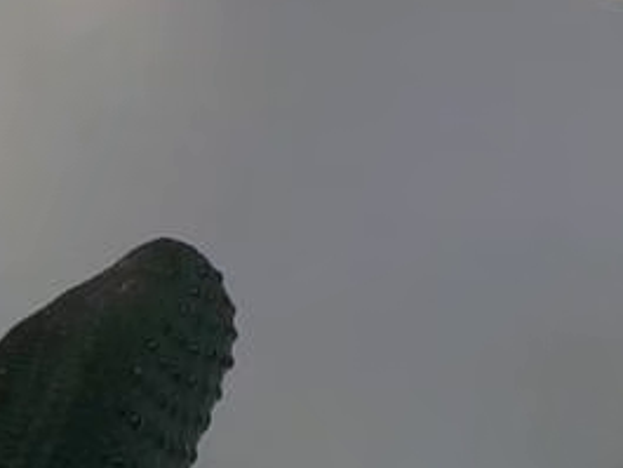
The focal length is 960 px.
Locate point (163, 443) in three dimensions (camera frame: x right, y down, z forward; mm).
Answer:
(-12, 18, 84)

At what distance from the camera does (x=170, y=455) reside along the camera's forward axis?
3.41 inches

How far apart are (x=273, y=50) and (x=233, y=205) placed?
69 mm

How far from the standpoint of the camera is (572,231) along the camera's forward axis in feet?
0.60

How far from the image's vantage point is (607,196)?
19.0 cm

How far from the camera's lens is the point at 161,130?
0.24 meters

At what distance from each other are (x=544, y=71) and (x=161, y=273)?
16.4 centimetres

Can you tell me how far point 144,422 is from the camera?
0.08 m

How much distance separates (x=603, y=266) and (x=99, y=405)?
0.404 ft

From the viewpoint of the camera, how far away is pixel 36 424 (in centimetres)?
6.9

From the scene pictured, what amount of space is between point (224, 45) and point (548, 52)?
9.1 centimetres

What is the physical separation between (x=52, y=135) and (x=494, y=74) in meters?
0.11

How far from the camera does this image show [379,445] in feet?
0.50

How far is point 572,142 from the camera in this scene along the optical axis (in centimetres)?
20.8

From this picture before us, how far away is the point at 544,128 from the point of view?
0.702 ft

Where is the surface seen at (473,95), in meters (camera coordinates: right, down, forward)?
(0.040, -0.034, 0.230)

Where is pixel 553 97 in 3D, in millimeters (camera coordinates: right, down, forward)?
(58, -33, 223)
